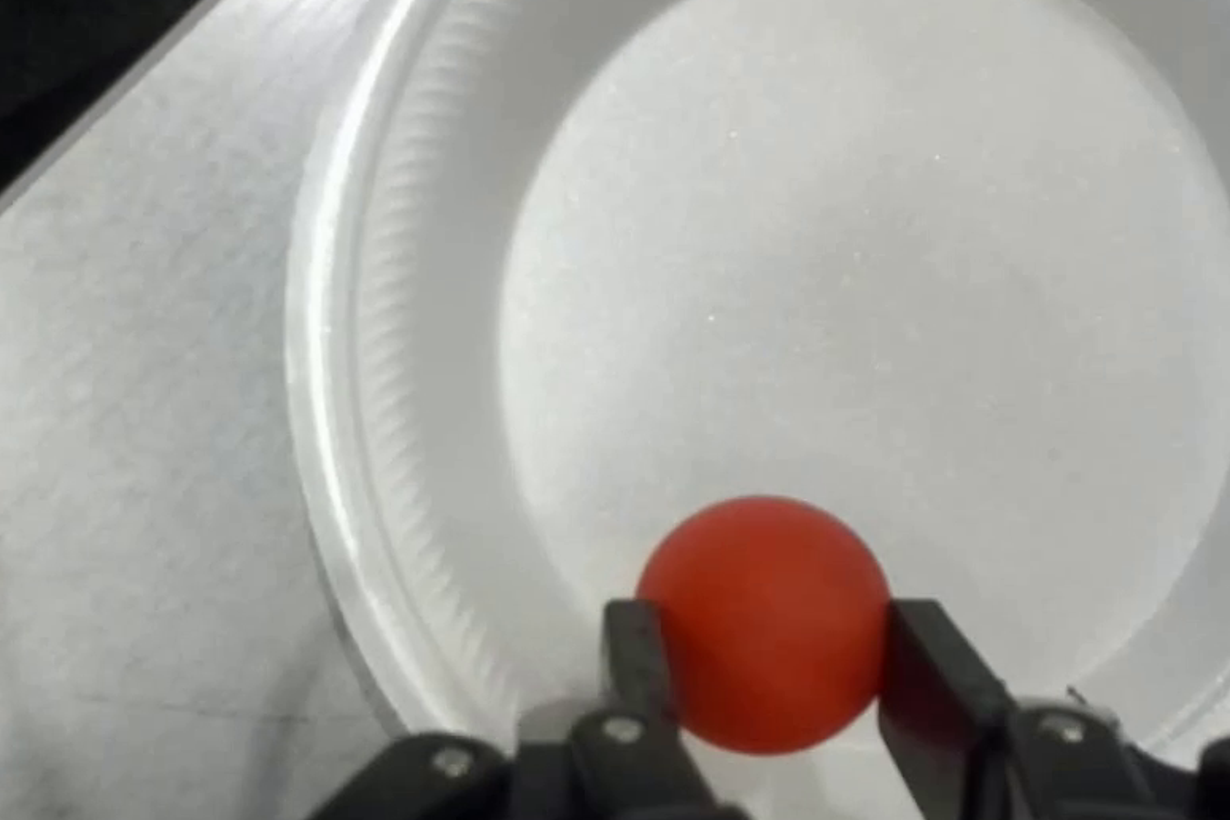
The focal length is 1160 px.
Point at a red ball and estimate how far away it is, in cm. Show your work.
Position in the image: (761, 617)
Endpoints: (732, 499), (815, 746)
Apparent span = √((815 - 732)² + (746 - 499)²) = 261 px
True span ≈ 3.7 cm
Distance = focal length · true span / apparent span = 1160 · 3.7 / 261 = 16.4 cm
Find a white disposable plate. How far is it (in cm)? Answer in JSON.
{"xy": [881, 255], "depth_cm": 22.6}
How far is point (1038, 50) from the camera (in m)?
0.226
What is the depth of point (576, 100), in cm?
21.2
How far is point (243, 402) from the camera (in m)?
0.212
